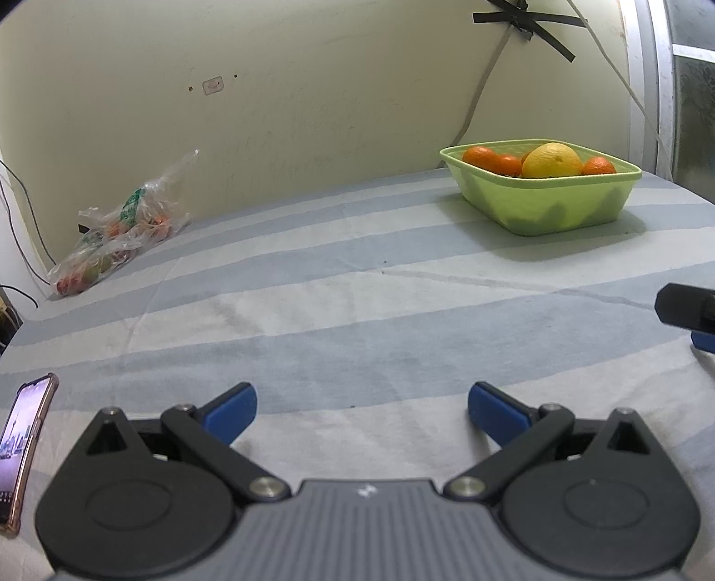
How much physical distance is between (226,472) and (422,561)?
0.045 metres

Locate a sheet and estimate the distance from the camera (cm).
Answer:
(336, 313), 22.3 cm

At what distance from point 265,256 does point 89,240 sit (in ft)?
1.357

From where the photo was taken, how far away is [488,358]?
0.542ft

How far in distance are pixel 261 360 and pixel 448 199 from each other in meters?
0.267

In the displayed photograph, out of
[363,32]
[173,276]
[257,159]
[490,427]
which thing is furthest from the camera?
[257,159]

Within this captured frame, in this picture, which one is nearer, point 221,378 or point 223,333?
point 221,378

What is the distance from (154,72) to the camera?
1.293ft

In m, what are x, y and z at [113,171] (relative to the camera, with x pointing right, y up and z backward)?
(-0.445, 0.222, -0.473)

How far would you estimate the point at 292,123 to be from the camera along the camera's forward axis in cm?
47.3

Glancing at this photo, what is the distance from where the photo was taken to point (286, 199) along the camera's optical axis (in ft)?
1.686

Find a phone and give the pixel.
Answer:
(20, 449)

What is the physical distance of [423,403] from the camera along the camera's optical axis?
5.99 inches

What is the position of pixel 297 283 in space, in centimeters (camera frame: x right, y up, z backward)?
(-4.7, 0.5, -26.6)

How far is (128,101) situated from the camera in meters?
0.412

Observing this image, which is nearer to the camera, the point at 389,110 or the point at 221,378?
the point at 221,378

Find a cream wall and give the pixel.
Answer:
(312, 86)

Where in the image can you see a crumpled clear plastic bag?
[117, 235]

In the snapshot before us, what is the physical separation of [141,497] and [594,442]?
102 millimetres

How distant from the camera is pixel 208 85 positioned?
42.4 cm

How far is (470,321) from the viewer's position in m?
0.191
